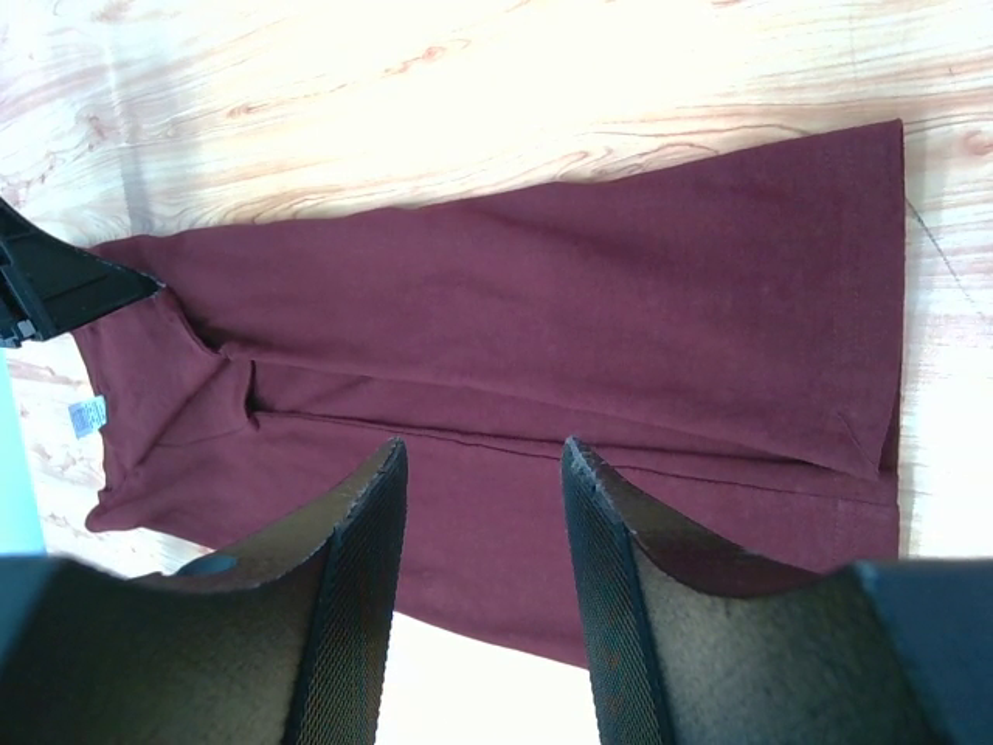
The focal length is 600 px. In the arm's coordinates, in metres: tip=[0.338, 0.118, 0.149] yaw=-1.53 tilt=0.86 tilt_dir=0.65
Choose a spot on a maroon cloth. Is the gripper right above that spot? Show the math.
Maroon cloth: pixel (698, 317)
Going straight down, the gripper lands at: (655, 368)
Error right in the picture ≈ 0.017 m
Error up in the picture ≈ 0.023 m
Picture right, in the arm's axes = (cos(yaw), sin(yaw)) = (cos(-1.53), sin(-1.53)) = (0.041, -0.999)
Picture up, in the arm's axes = (-sin(yaw), cos(yaw)) = (0.999, 0.041)
Move = error right × picture right + error up × picture up = 0.017 × (0.041, -0.999) + 0.023 × (0.999, 0.041) = (0.024, -0.016) m
Goal = tip + move = (0.338, 0.118) + (0.024, -0.016) = (0.362, 0.102) m
Length of the move = √(0.024² + (-0.016)²) = 0.029 m
Lined up (within 0.02 m)? 0.029 ≥ 0.02, so no
